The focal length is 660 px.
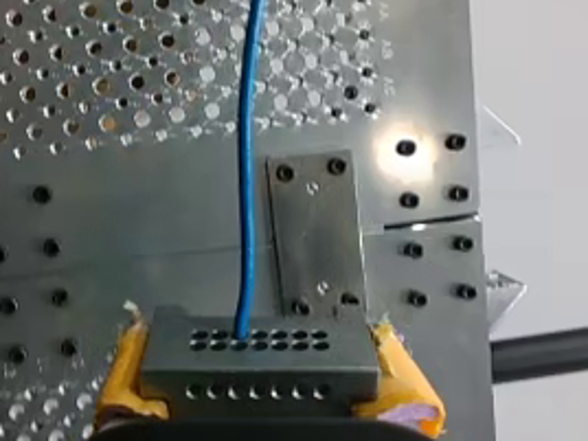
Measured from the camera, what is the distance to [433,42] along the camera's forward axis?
1.282 feet

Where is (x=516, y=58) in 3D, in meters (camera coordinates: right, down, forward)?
(0.138, -0.101, 0.430)

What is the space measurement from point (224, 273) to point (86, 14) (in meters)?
0.164

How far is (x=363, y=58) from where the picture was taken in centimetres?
38.6

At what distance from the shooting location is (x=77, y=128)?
37.1 cm

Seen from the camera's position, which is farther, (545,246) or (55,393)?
(545,246)

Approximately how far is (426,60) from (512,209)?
4.82 inches

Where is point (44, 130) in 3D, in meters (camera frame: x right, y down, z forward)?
(-0.139, -0.050, 0.365)

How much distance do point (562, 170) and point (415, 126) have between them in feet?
0.387

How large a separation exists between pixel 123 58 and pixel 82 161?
0.062 metres

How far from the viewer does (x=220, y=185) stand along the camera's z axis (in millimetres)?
383

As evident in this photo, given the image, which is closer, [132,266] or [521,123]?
[132,266]

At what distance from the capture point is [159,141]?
375 mm

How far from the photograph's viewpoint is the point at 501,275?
45.4 centimetres

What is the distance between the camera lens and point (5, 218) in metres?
0.368

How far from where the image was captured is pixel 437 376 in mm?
418

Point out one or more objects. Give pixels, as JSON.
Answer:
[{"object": "grey drilled metal connector", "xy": [259, 356]}]
